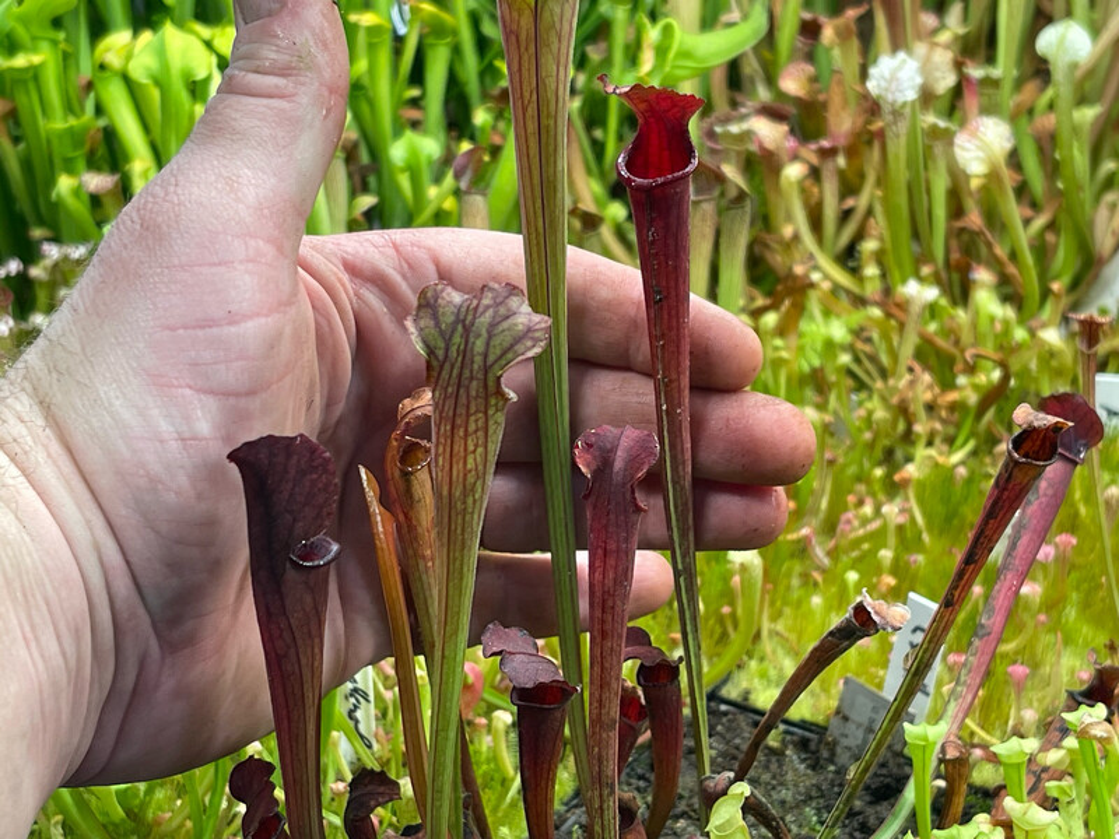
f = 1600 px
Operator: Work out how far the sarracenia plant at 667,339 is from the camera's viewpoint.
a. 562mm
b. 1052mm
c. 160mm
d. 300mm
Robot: d
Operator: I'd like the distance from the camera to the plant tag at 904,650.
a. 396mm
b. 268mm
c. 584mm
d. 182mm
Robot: a
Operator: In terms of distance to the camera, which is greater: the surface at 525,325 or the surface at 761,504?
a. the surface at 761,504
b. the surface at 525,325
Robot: a
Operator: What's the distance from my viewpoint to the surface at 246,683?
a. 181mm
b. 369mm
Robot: b
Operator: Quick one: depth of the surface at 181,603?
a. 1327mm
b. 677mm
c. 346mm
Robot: c
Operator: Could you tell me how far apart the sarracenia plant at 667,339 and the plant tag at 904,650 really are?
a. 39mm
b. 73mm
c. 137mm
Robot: c
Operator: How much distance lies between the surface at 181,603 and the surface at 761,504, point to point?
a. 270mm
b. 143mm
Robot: b
